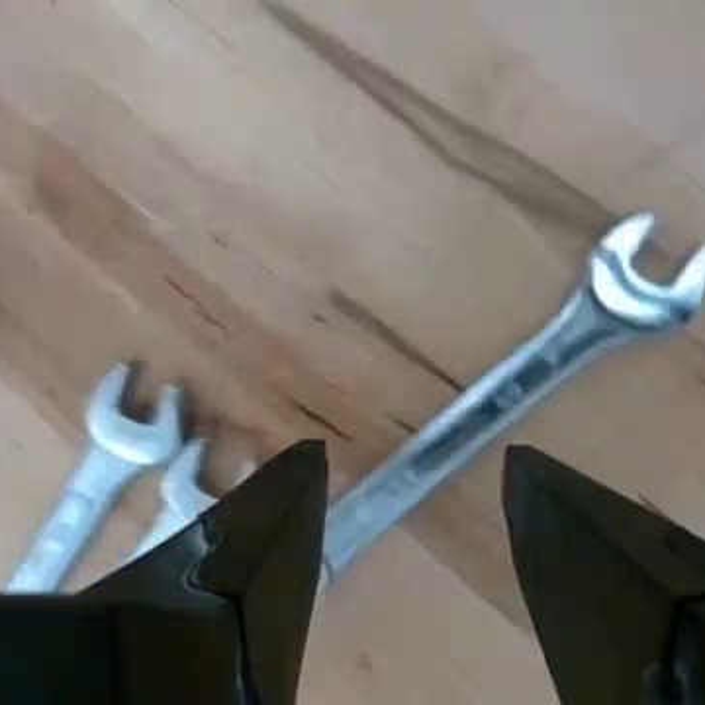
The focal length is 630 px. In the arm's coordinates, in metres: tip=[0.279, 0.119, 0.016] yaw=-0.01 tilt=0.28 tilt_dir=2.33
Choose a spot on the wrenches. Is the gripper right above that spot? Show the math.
Wrenches: at (516, 382)
Where the gripper would land: (432, 425)
Error right in the picture: about 0.017 m
Error up in the picture: about 0.009 m
Picture right, in the arm's axes = (cos(yaw), sin(yaw)) = (cos(-0.01), sin(-0.01)) = (1.000, -0.010)
Picture up, in the arm's axes = (-sin(yaw), cos(yaw)) = (0.010, 1.000)
Move = error right * picture right + error up * picture up = 0.017 * (1.000, -0.010) + 0.009 * (0.010, 1.000) = (0.017, 0.009) m
Goal = tip + move = (0.279, 0.119) + (0.017, 0.009) = (0.296, 0.128) m
Length of the move = sqrt(0.017^2 + 0.009^2) = 0.019 m
Lined up (within 0.02 m)? 0.019 < 0.02, so yes
